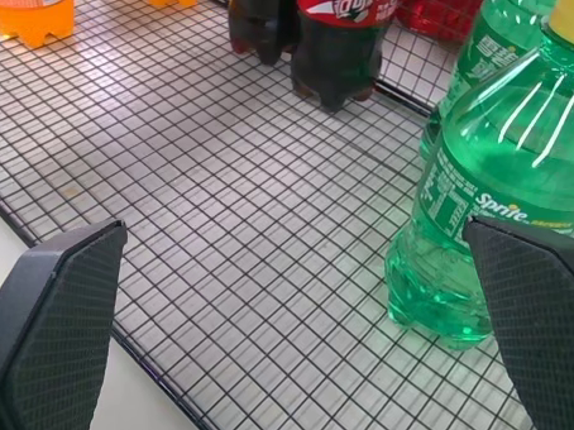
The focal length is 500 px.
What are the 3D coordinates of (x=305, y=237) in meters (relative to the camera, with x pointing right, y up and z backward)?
(0.010, -0.012, -0.284)

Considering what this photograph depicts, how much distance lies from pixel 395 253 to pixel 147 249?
12.7 cm

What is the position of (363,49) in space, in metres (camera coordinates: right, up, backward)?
(0.049, 0.107, -0.324)

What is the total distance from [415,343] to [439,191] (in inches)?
3.64

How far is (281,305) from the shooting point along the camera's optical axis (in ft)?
0.825

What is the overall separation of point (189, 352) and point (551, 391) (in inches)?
6.86

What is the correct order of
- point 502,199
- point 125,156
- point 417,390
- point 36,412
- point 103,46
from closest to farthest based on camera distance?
point 36,412 → point 502,199 → point 417,390 → point 125,156 → point 103,46

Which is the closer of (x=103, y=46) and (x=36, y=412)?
(x=36, y=412)

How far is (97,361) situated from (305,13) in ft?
0.902

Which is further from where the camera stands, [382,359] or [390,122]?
[390,122]

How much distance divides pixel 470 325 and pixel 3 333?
0.714ft

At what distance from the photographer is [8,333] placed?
0.196 ft

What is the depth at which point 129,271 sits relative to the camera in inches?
9.86

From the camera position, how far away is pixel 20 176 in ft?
0.932

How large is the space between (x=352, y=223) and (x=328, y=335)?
77 mm

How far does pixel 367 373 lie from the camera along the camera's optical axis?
234 mm

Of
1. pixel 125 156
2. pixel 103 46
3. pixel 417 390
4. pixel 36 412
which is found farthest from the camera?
pixel 103 46

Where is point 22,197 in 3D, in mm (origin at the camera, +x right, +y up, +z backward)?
(-151, 10, -273)

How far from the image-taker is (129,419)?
0.661 ft

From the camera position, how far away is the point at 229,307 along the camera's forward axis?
0.806 ft

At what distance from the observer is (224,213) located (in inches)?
11.30

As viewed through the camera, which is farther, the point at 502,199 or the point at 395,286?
the point at 395,286

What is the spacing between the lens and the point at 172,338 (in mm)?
229
